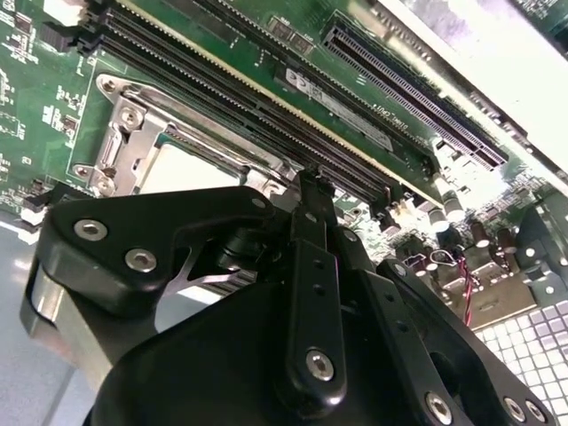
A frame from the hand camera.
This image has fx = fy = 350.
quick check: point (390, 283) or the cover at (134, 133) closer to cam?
point (390, 283)

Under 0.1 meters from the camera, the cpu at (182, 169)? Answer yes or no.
No.

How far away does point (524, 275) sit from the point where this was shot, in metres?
0.170

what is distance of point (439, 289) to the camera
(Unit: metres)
0.198

